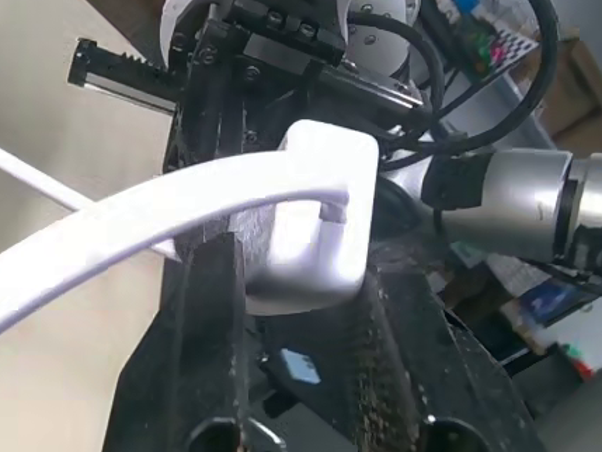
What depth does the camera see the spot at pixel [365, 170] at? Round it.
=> Approximately 9 cm
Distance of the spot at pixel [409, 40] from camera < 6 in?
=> No
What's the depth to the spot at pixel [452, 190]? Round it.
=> Approximately 31 cm
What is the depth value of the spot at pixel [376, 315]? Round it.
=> Approximately 8 cm
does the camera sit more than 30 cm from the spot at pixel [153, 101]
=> No
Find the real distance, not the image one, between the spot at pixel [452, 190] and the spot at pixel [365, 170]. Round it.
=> Approximately 23 cm
